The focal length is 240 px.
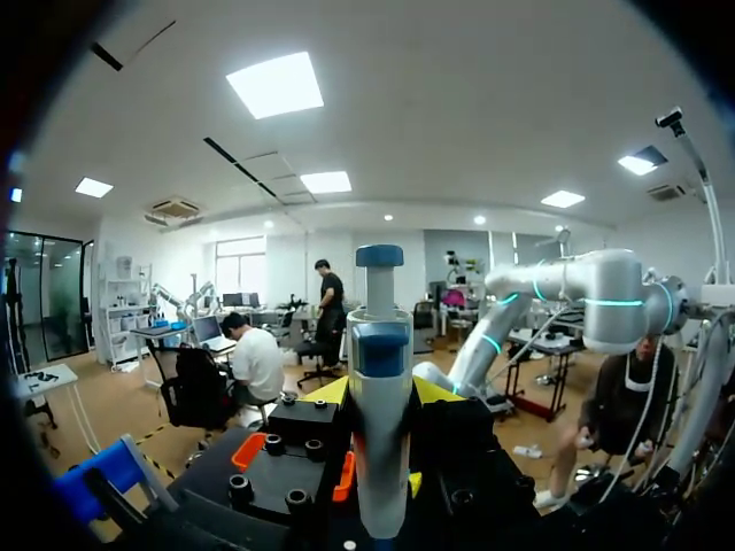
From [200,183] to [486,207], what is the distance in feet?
14.40

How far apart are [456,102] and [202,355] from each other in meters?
2.47

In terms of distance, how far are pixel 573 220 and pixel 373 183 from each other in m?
4.28

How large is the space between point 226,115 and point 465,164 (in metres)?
2.57

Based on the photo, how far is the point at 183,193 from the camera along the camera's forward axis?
2434 millimetres

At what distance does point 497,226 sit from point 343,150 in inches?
159.10

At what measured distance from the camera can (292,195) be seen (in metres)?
3.36

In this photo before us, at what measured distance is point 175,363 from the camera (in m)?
1.01

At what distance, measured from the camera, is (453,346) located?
472.3cm

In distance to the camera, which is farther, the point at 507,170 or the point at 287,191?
the point at 287,191

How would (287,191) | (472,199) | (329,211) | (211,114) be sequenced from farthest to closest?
(329,211) → (472,199) → (287,191) → (211,114)

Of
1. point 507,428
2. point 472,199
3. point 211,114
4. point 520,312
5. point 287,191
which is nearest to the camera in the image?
point 520,312

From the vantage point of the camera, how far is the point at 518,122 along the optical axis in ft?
5.00

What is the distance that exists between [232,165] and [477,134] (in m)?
2.60

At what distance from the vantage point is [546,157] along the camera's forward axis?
1.99 m

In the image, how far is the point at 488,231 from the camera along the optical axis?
5.46 m

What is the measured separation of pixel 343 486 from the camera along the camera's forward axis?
0.41 meters

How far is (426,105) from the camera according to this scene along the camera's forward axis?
1512mm

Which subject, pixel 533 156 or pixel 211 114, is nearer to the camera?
pixel 211 114

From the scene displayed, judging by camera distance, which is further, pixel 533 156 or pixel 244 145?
pixel 533 156

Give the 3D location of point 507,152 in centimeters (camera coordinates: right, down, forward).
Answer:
(138.8, -147.1, 208.4)

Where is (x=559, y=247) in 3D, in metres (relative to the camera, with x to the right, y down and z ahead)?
(4.988, -1.107, 5.325)

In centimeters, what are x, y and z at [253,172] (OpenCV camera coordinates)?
(-151.4, -138.2, 242.0)
